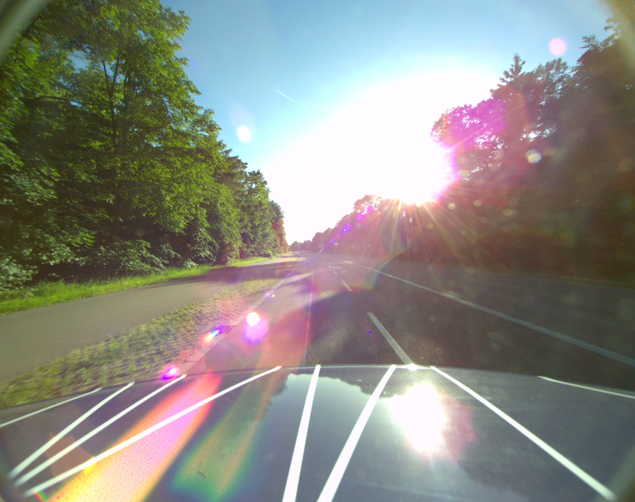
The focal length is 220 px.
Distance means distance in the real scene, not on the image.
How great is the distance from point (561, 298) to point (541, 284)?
11.1 feet

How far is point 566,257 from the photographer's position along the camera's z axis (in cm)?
1463

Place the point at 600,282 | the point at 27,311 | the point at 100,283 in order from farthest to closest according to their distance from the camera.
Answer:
the point at 600,282 > the point at 100,283 > the point at 27,311

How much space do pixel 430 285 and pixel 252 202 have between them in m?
38.7

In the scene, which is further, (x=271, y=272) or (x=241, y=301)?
(x=271, y=272)

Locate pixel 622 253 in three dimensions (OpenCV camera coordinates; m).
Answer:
(14.30, 0.01, 10.50)

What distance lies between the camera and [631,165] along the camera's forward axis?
11494mm

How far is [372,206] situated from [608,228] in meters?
54.7

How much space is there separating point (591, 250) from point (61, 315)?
23269 millimetres

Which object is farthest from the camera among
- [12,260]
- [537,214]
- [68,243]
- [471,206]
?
[471,206]

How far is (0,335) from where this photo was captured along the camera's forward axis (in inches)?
179

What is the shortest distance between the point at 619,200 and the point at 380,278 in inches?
476

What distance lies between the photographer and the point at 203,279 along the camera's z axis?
13.3 m

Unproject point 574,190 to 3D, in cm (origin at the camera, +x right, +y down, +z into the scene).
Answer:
(1508, -369, 1314)

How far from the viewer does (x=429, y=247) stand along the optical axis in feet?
99.6

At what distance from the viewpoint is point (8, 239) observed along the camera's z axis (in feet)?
20.3

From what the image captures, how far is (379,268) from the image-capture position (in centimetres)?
1957

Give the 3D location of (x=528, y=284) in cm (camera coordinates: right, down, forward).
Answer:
(897, 134, 952)

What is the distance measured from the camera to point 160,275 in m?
13.3

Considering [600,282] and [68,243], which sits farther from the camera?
[600,282]

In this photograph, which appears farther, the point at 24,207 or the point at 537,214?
the point at 537,214

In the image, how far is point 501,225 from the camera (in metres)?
17.4

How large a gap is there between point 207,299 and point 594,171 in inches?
786
